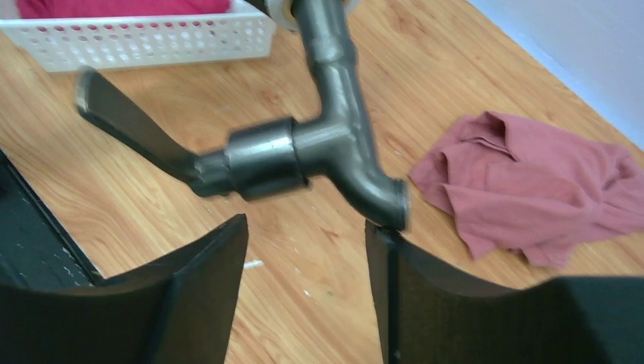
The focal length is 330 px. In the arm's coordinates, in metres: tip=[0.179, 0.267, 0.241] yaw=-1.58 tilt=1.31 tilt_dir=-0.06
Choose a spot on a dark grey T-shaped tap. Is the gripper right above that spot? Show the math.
Dark grey T-shaped tap: pixel (285, 151)
Where the gripper would land: (306, 223)
Offset right in the picture: about -0.014 m
Offset up in the picture: about 0.010 m
Picture right, in the arm's axes = (cos(yaw), sin(yaw)) = (cos(-1.58), sin(-1.58)) = (-0.009, -1.000)
Picture up, in the arm's axes = (-sin(yaw), cos(yaw)) = (1.000, -0.009)
Move = offset right * picture right + offset up * picture up = -0.014 * (-0.009, -1.000) + 0.010 * (1.000, -0.009) = (0.010, 0.014) m
New position = tip + move = (0.179, 0.267) + (0.010, 0.014) = (0.189, 0.281) m
Distance to move = sqrt(0.010^2 + 0.014^2) = 0.017 m
Lined up (within 0.02 m)? 0.017 < 0.02, so yes
